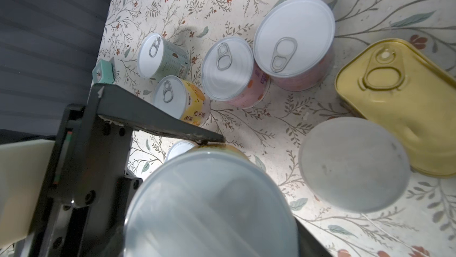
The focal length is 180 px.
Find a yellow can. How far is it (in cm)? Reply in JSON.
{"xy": [182, 99], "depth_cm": 26.0}
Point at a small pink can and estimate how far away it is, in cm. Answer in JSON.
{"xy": [229, 68], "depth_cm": 21.9}
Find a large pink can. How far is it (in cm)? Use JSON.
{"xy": [293, 43], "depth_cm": 17.7}
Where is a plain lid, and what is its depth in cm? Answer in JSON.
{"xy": [354, 163], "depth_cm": 13.0}
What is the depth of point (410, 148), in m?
0.133
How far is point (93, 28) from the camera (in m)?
0.596
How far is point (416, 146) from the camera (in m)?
0.132
